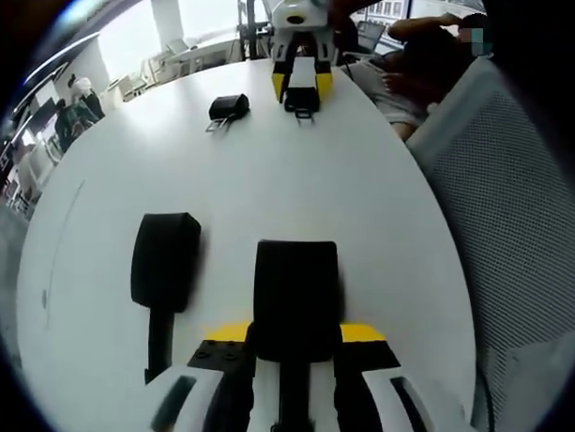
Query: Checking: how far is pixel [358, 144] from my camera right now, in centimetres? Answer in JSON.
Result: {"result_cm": 21}
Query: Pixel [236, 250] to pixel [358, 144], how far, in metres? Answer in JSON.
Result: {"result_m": 0.17}
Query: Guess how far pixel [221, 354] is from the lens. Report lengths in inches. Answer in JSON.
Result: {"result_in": 3}
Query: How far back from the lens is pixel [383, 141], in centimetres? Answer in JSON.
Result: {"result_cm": 21}
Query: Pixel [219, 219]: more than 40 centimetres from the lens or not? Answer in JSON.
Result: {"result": false}
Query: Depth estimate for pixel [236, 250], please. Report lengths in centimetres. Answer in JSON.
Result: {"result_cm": 14}
